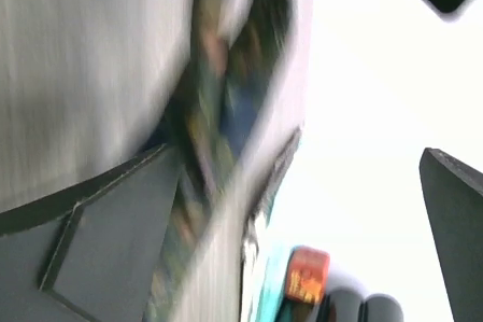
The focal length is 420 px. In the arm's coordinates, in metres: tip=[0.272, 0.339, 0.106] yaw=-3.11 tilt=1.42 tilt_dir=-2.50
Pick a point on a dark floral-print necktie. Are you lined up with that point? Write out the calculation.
Dark floral-print necktie: at (212, 110)
Spot straight below the gripper: (73, 136)
Error right in the image: about -0.015 m, ignoring height (the point only appears right of the landing spot because of the viewpoint)
Error up in the image: about 0.019 m
Image right, in the arm's axes = (cos(yaw), sin(yaw)) = (cos(-3.11), sin(-3.11)) = (-1.000, -0.032)
Image up, in the arm's axes = (-sin(yaw), cos(yaw)) = (0.032, -1.000)
Move = error right * image right + error up * image up = -0.015 * (-1.000, -0.032) + 0.019 * (0.032, -1.000) = (0.016, -0.019) m
Goal = tip + move = (0.272, 0.339) + (0.016, -0.019) = (0.288, 0.320) m
Length of the move = sqrt(0.016^2 + (-0.019)^2) = 0.025 m
Lined up (within 0.02 m)? 0.025 >= 0.02, so no
